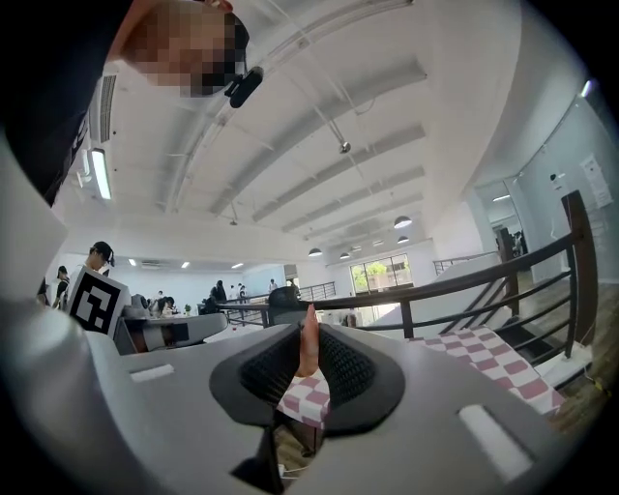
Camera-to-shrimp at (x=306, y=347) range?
0.3 ft
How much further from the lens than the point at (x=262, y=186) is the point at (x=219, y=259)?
1.9 ft
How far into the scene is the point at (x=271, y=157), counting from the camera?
8.0 ft
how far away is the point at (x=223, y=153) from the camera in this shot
7.1 ft
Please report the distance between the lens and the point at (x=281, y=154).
7.6 ft
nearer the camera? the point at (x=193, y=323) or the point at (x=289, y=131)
the point at (x=193, y=323)
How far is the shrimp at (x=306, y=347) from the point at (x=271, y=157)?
10.1 ft
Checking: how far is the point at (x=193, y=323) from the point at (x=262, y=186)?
12.7 ft
